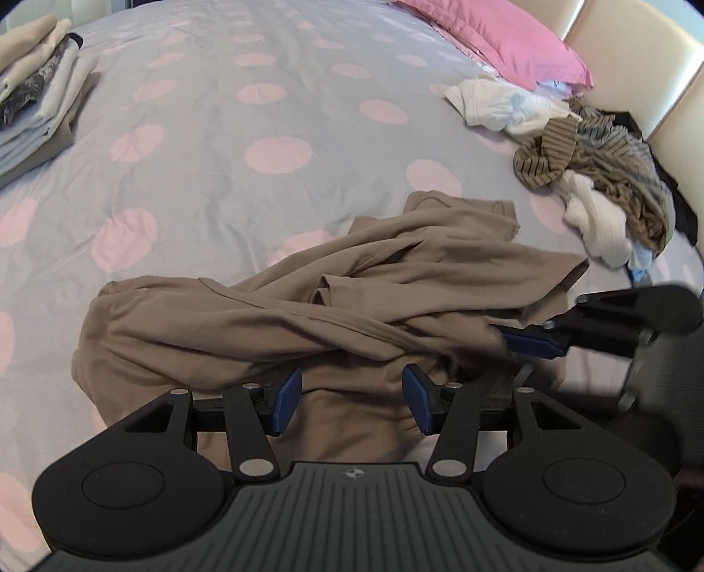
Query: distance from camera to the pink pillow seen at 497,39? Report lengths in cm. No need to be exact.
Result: Roughly 64 cm
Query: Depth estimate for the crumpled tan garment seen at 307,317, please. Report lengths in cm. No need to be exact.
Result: Roughly 18 cm
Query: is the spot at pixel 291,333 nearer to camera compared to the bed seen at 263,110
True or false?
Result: True
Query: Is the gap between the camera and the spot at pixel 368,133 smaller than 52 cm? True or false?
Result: True
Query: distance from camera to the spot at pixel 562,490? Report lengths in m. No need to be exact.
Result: Roughly 0.05 m
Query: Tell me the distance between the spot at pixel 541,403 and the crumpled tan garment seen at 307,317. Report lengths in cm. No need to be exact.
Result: Roughly 12 cm
